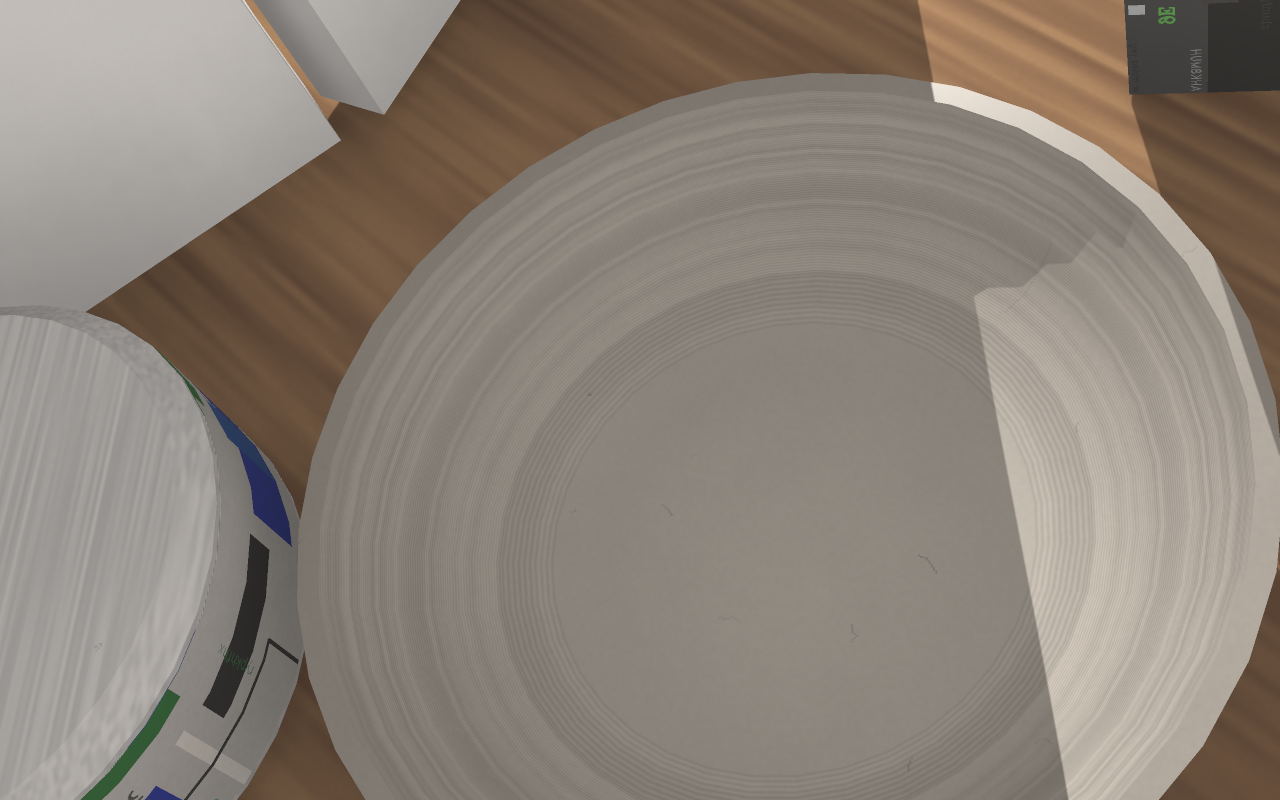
Question: Tell me the distance between the bowl near (796,470) and the surface at (759,82). Answer in cm.
Answer: Roughly 5 centimeters

Question: How much distance separates the camera from the bowl near (796,470), in cm?
Answer: Roughly 22 centimeters

Question: Is the camera closer to the surface at (759,82) than to the surface at (85,714)? True or false?
Answer: False

Question: Which is nearer to us in this shot, the surface at (557,561) or the surface at (419,170)?
Answer: The surface at (557,561)

